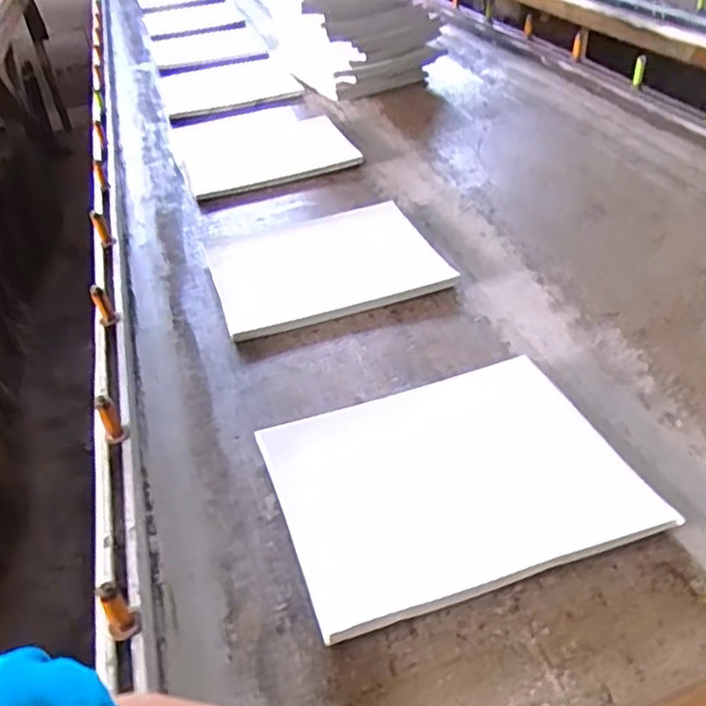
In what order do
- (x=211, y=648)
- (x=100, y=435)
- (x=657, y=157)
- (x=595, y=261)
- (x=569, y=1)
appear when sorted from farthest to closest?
(x=569, y=1) → (x=657, y=157) → (x=595, y=261) → (x=100, y=435) → (x=211, y=648)

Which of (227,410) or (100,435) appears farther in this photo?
(227,410)

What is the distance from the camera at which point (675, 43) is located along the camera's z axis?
5.357ft

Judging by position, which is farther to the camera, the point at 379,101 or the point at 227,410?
the point at 379,101

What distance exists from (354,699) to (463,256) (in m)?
0.54

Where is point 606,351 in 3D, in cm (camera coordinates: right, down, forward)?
(25.4, -0.1, 68.0)

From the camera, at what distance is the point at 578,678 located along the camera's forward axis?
0.43m

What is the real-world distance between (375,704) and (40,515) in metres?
1.42

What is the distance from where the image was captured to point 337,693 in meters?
0.44

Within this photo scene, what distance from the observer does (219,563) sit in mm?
527

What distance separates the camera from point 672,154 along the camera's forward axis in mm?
1025

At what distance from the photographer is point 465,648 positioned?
1.497ft

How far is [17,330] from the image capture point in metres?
2.39

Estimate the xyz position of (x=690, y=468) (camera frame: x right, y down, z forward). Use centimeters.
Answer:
(27.7, 9.5, 55.7)

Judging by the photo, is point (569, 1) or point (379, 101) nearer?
point (379, 101)

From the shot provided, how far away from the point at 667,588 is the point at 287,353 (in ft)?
1.39

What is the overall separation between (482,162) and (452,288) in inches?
15.06

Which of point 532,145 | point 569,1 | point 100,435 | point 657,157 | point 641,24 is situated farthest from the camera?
point 569,1

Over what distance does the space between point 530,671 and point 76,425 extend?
1.71m

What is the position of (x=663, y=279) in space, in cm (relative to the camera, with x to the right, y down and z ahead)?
(35.1, -8.3, 76.7)

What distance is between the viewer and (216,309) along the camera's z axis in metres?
0.80

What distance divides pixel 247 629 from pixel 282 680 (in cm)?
4.7

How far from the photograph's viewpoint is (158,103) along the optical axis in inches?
60.41
